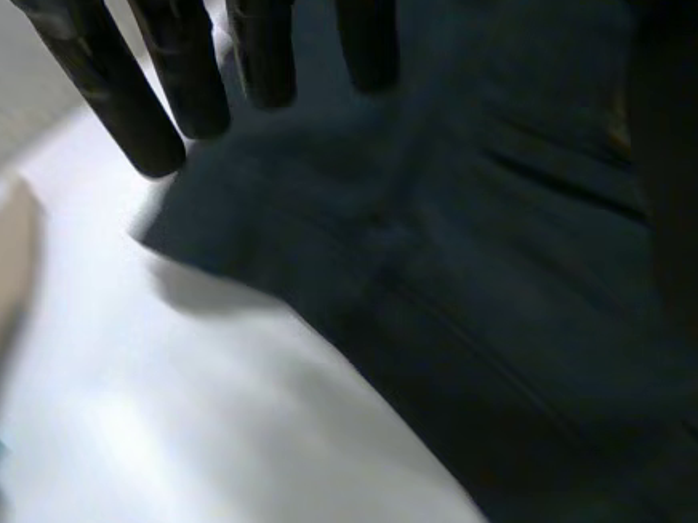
[INFO] farther from viewpoint point (58, 298) vs point (52, 197): point (52, 197)
[INFO] point (367, 519)–point (247, 343) distance: 0.108 m
[INFO] estimated depth of point (247, 343): 0.283 m
[INFO] camera-nearest of point (154, 413) and point (85, 200): point (154, 413)
